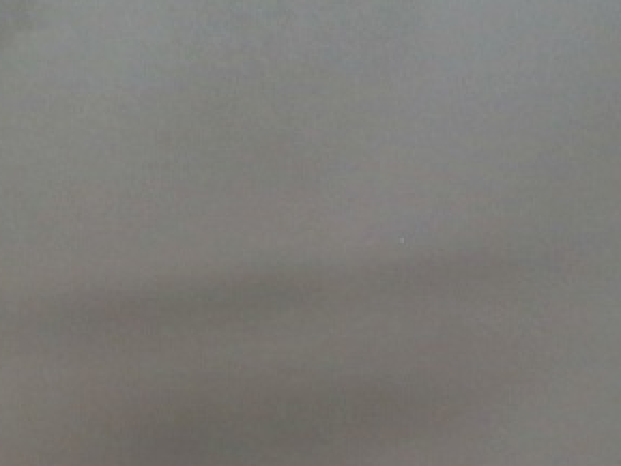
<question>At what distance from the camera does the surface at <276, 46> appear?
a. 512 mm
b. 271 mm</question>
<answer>a. 512 mm</answer>
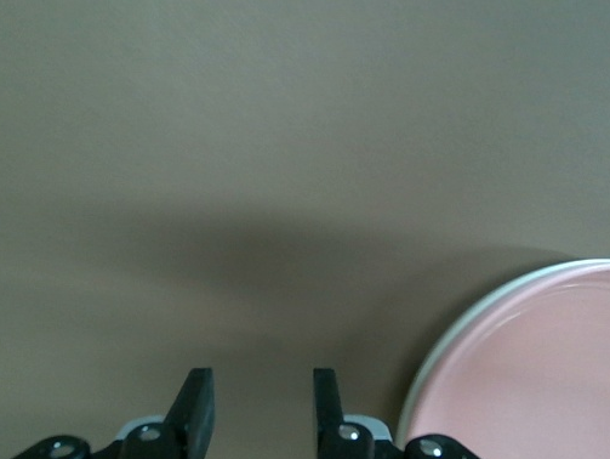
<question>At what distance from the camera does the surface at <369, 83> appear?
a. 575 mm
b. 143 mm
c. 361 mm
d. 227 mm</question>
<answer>d. 227 mm</answer>
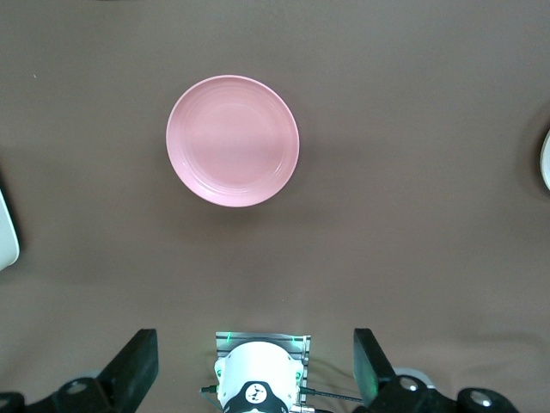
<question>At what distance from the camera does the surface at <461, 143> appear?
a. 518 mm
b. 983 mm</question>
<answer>a. 518 mm</answer>
